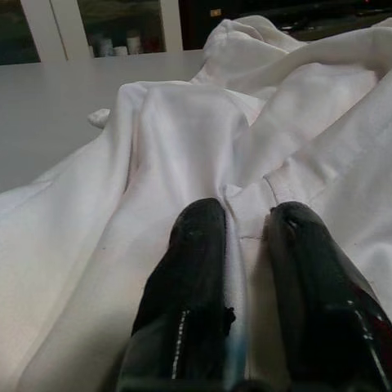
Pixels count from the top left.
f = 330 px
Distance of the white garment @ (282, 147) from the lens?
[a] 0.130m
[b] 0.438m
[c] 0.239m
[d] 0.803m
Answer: [a] 0.130m
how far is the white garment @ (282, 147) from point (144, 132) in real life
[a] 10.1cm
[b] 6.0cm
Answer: [b] 6.0cm
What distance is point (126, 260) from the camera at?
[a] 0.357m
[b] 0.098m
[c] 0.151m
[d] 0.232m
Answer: [b] 0.098m
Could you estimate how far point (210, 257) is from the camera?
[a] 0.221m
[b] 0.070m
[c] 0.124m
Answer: [b] 0.070m
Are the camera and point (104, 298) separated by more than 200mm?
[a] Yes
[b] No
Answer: [b] No
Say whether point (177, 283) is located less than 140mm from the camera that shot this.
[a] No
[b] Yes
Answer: [b] Yes
